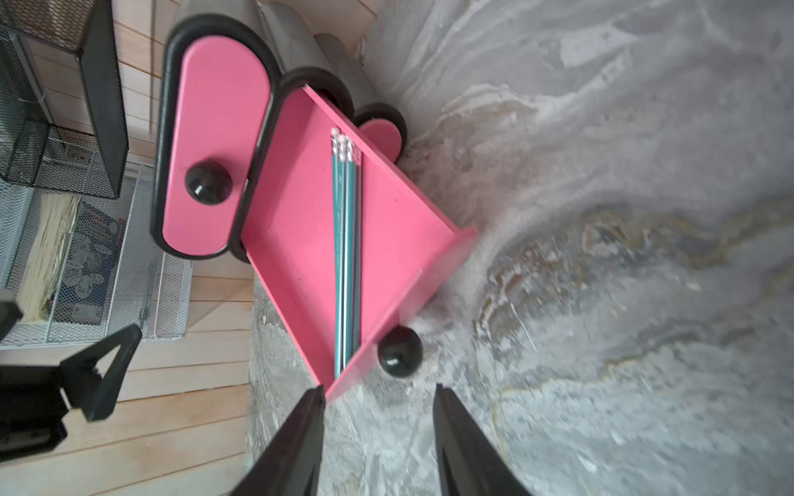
the round black knob @ <208, 181> relative to the jaws, all three axes please Left 12.7 cm, up 3.6 cm, forward 13.5 cm
